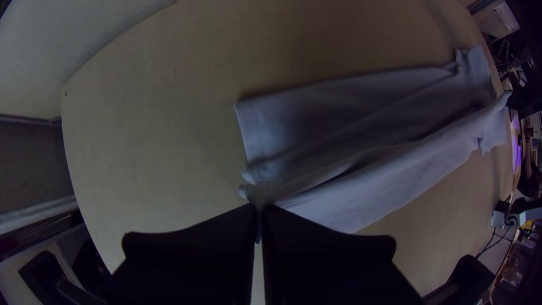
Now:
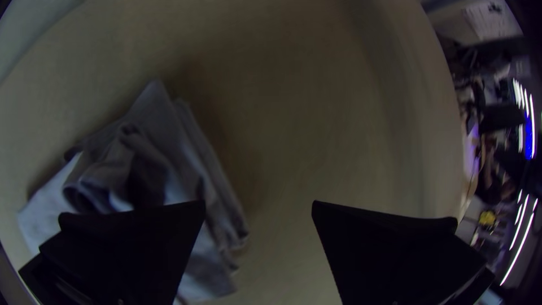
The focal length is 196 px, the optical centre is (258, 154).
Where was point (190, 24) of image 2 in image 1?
[389, 20]
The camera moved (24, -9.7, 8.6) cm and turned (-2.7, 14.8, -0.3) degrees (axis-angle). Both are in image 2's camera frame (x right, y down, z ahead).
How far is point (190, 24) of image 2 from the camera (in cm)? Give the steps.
Same point in image 1: (389, 20)
Lens distortion: too large to triangulate
Depth by eye ≈ 17.1 cm
